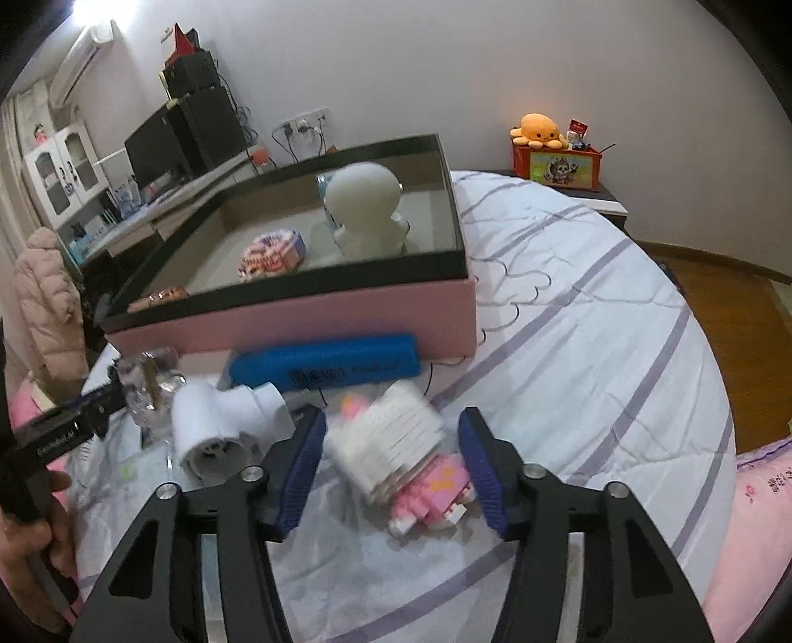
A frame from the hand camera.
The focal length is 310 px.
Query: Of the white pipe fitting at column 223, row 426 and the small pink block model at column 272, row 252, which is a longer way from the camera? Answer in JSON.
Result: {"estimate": "small pink block model"}
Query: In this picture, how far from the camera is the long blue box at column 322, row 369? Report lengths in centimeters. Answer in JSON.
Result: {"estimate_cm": 14.3}
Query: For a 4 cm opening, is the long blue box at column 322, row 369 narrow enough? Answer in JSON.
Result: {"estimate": true}
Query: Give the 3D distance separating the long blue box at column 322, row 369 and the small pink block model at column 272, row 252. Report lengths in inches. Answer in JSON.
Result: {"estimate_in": 4.6}
